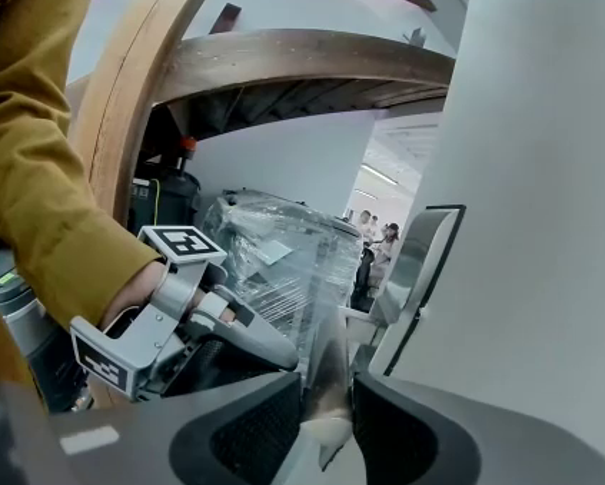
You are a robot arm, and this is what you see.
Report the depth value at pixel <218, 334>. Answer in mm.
Approx. 169 millimetres.
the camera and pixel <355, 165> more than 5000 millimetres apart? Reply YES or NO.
NO.
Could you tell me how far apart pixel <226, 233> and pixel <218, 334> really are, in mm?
Approx. 701 millimetres.
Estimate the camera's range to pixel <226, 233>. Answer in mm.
Approx. 826 millimetres.
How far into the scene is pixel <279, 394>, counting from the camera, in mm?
Approx. 71 millimetres.
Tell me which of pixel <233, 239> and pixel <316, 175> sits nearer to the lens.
Pixel <233, 239>.
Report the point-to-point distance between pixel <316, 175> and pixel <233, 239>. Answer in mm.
Approx. 1506 millimetres.
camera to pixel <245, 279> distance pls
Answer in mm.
Approx. 834 millimetres.
